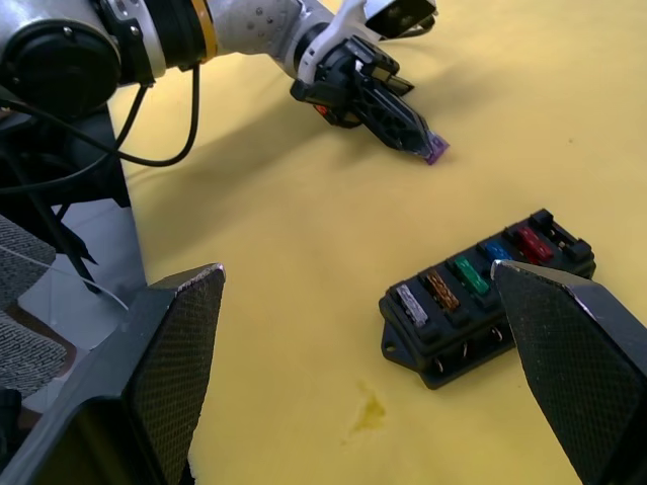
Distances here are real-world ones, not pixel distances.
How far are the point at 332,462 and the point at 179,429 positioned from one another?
119mm

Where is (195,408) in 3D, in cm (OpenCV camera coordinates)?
(-2.6, 3.4, 8.0)

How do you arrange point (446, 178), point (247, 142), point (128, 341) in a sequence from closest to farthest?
point (128, 341)
point (446, 178)
point (247, 142)

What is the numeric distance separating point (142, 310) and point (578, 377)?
7.8cm

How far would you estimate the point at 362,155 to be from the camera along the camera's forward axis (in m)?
0.29

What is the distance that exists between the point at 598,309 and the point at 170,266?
0.25 metres

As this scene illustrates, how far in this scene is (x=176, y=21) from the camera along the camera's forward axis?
26.4cm

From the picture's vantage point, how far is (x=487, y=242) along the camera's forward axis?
0.19 m

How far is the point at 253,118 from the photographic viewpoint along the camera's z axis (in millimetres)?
363

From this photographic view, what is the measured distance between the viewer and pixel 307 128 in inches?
13.09

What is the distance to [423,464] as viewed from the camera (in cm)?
16.1

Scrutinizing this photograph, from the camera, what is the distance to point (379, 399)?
0.18m

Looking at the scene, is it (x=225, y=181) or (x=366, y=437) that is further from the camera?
(x=225, y=181)

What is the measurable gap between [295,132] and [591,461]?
304 mm

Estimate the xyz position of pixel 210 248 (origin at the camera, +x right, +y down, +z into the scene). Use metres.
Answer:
(-0.077, 0.004, 0.271)

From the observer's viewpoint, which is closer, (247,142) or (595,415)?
(595,415)

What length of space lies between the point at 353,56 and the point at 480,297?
7.71 inches

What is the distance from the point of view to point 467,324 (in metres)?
0.17

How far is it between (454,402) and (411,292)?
0.05 metres

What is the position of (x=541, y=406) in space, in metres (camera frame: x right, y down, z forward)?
(0.046, 0.035, 0.083)

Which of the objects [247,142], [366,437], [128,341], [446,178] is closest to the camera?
[128,341]

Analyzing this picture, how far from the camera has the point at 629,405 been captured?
60 millimetres

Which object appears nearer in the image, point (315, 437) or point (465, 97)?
point (315, 437)
